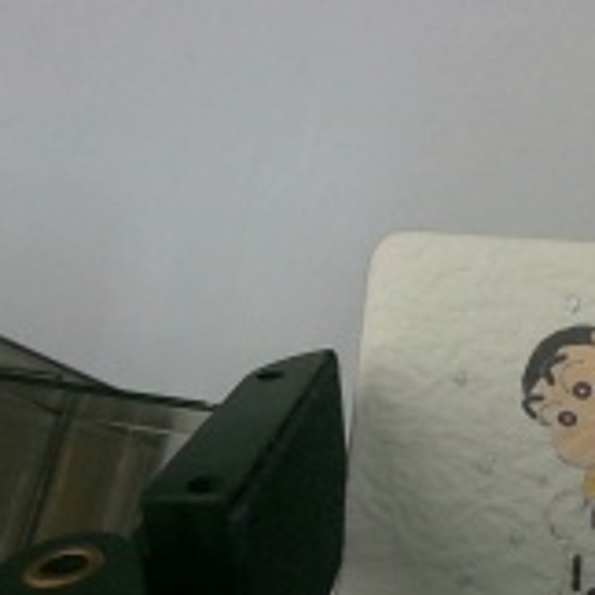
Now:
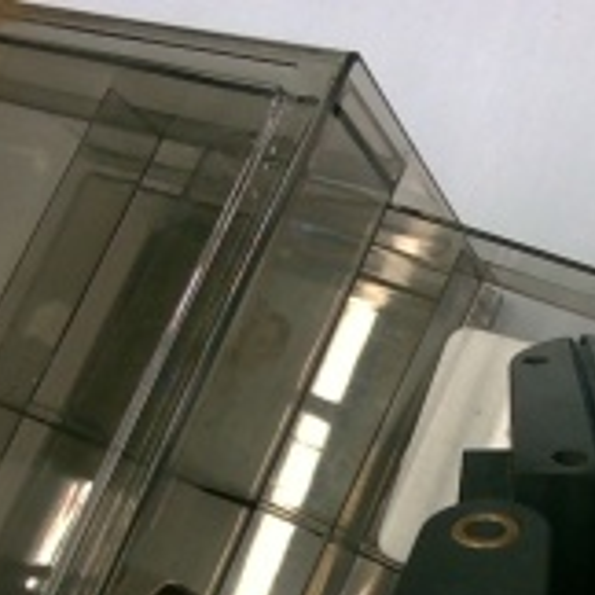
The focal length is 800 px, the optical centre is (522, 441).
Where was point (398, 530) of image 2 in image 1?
out of view
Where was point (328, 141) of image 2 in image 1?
out of view
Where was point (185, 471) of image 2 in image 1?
moved
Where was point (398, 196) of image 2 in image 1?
out of view
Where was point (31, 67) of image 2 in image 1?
out of view
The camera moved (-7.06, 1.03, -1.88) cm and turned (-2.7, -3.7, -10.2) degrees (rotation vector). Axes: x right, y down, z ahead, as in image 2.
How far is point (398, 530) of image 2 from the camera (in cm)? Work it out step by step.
Same point in image 1: out of view, so can't triangulate
Estimated depth ≈ 21.0 cm
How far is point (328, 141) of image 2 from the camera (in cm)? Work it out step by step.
Same point in image 1: out of view, so can't triangulate
Estimated depth ≈ 14.6 cm
